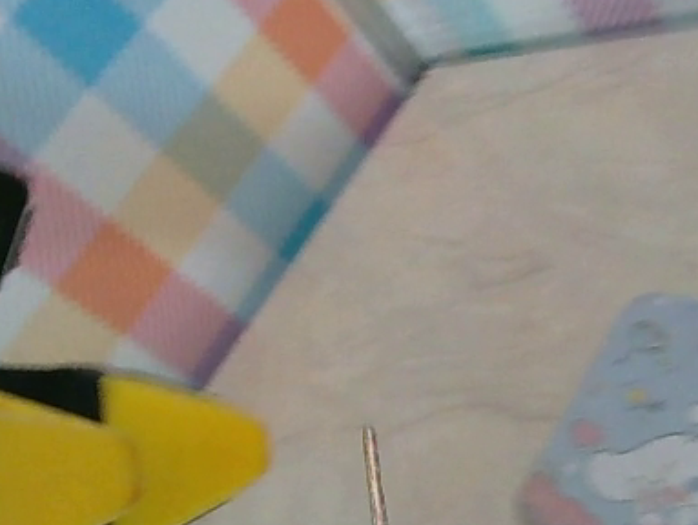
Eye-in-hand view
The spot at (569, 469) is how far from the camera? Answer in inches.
Looks like 12.3 in.
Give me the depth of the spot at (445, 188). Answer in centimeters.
Maybe 66.6 cm.
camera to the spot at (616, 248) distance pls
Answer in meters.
About 0.480 m from the camera.
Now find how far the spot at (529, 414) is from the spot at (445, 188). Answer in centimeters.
Looks like 27.9 cm.
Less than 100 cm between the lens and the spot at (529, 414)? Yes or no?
yes
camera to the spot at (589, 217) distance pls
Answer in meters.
About 0.517 m.
